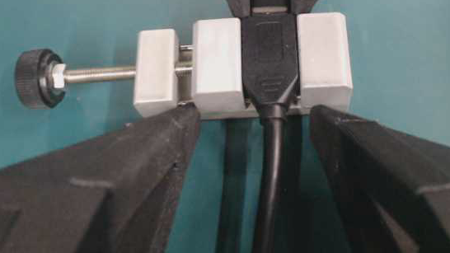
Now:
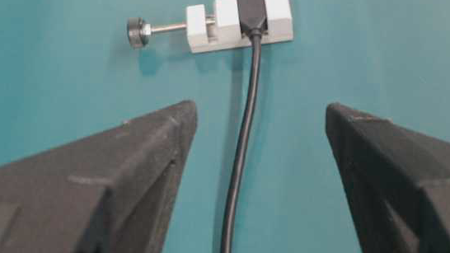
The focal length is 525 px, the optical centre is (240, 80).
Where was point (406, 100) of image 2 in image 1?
out of view
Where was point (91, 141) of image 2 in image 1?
on the gripper
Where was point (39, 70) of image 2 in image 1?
out of view
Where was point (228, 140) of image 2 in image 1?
out of view
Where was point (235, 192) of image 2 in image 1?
out of view
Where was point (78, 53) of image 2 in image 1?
out of view
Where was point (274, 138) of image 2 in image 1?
out of view
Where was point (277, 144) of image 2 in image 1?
out of view
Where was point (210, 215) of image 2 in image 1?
out of view
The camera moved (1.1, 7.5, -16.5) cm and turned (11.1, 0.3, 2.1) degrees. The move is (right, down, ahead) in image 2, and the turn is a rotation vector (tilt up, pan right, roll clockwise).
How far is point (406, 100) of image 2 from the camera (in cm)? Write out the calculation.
In image 1: out of view, so can't triangulate
Estimated depth ≈ 31.0 cm
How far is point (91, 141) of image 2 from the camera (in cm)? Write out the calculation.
In image 1: it moves with the camera, so can't triangulate
Estimated depth ≈ 10.1 cm
